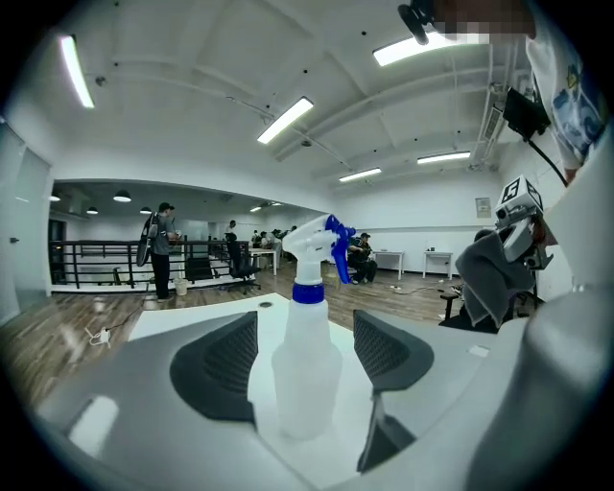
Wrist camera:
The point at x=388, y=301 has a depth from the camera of 2.11 meters.
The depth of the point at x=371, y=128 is 2.42 meters.
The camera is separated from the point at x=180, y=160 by 2.08 meters.
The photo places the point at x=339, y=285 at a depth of 2.95 meters.
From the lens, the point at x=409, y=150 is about 2.60 meters away.
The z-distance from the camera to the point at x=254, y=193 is 3.34 meters.
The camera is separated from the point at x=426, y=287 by 2.53 meters.
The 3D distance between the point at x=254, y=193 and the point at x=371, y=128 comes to 3.03 meters.
